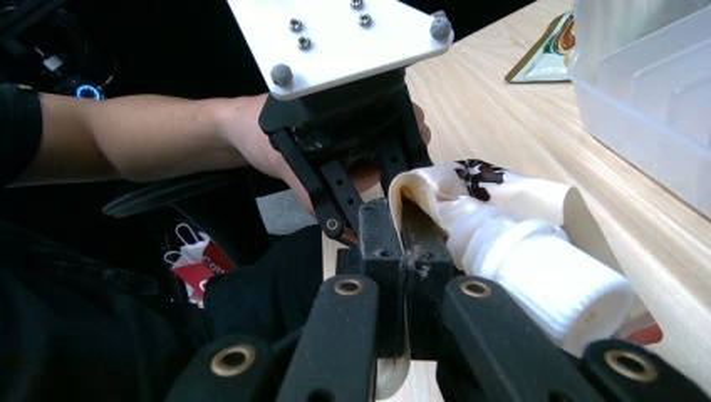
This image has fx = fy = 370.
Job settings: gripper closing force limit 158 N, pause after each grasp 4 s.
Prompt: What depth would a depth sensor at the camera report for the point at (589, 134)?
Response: 25.7 cm

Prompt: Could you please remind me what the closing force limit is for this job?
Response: 158 N

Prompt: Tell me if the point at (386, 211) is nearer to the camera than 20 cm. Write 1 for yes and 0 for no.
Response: 1

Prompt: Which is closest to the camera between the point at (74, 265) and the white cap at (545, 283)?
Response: The white cap at (545, 283)

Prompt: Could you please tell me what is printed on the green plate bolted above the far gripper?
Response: That plate is white, with no visible print.

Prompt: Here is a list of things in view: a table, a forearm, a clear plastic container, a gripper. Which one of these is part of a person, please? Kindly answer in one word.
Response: Forearm

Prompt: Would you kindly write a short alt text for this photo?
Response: Black gripper jaws pinch a pale, flexible package with a white screw cap beside a wooden tabletop.

